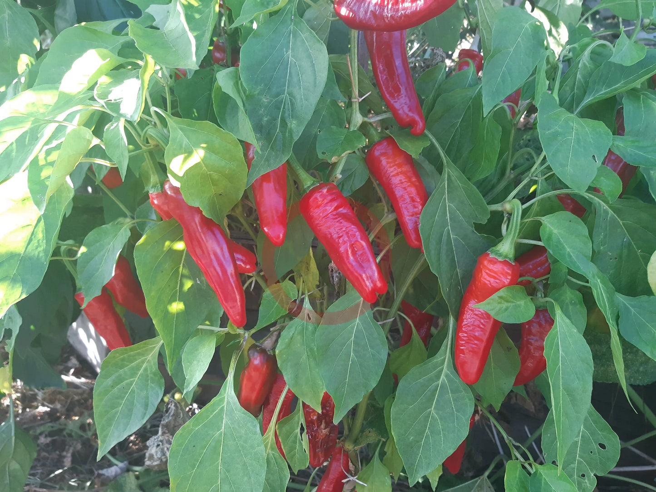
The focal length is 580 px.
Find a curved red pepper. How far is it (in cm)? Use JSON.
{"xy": [210, 253], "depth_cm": 42.3}
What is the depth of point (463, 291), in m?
0.42
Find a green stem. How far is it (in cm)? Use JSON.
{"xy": [510, 233], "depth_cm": 39.5}
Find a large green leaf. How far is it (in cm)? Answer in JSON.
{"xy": [349, 351], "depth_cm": 43.6}
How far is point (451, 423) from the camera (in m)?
0.43
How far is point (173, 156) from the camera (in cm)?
37.9
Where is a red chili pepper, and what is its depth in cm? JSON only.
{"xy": [477, 292], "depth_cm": 40.1}
